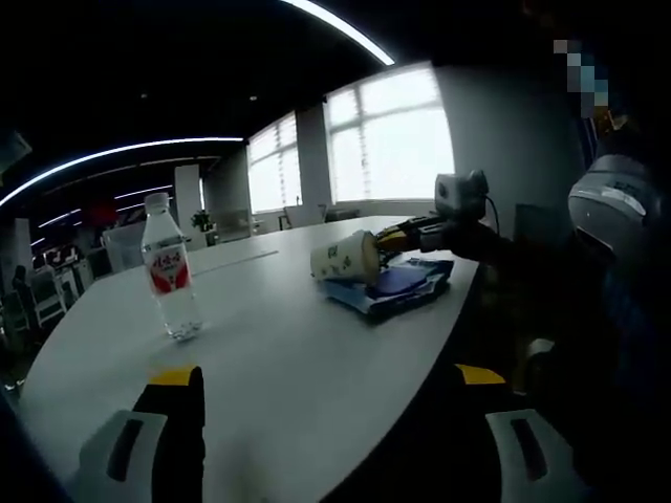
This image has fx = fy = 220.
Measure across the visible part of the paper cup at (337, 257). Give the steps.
True size: about 10.2 cm
Edge pixels: (310, 257), (379, 257)
Size in the image = 379 - 310 = 69 px
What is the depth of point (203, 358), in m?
0.19
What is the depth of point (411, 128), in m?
2.13
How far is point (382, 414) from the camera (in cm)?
12.4
